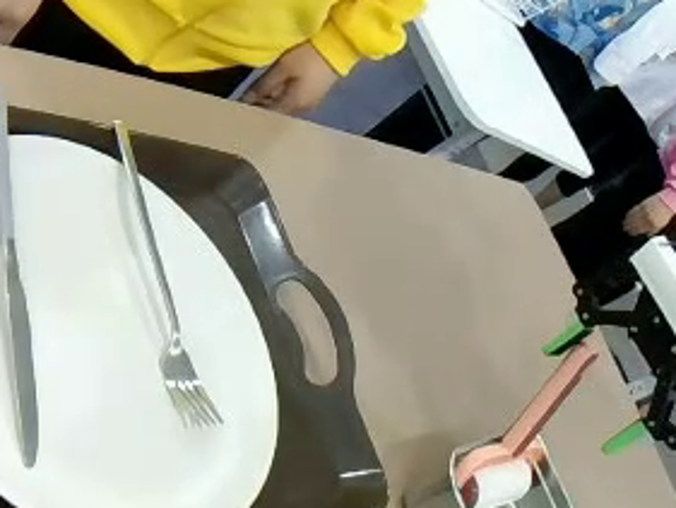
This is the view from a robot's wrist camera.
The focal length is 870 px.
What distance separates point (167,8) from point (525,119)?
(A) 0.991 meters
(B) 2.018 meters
A
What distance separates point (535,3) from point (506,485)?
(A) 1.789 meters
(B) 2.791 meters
A
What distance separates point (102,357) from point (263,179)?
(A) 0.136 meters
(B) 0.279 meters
B
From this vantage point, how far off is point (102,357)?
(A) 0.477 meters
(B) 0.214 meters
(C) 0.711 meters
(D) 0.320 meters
A
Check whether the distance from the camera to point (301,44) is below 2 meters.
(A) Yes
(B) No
A
